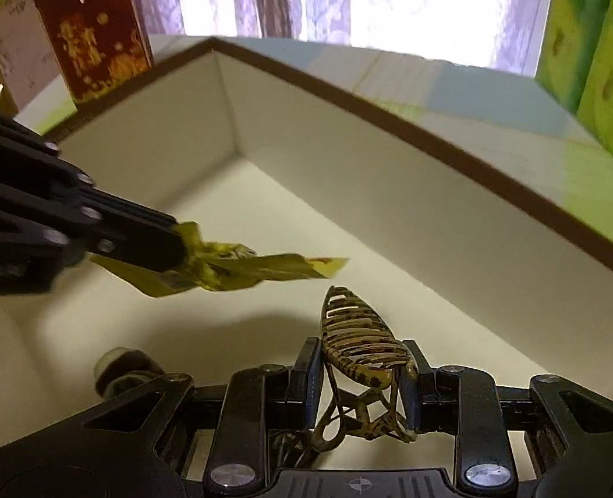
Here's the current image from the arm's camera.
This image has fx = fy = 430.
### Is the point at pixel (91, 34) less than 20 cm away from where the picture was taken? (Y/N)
N

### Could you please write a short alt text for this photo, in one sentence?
A black robotic gripper holds a bronze-coloured hair clip over a white box, with another gripper holding a yellow wrapper nearby.

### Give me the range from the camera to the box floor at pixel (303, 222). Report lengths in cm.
Roughly 32.6 cm from the viewpoint.

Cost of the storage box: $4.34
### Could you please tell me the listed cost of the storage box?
The listed cost of the storage box is $4.34.

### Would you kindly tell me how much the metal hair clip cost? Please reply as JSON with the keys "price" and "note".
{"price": null, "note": "The photo doesn't show what the clip cost, so I can't tell."}

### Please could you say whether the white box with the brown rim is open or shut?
It is open.

